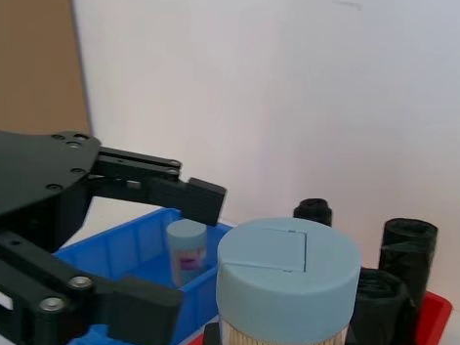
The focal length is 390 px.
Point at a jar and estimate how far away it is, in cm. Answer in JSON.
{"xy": [287, 272], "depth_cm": 11.0}
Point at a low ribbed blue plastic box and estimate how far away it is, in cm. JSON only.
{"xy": [131, 248], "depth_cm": 52.6}
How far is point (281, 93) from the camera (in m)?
0.541
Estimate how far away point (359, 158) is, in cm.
50.6
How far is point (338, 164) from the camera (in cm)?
52.8
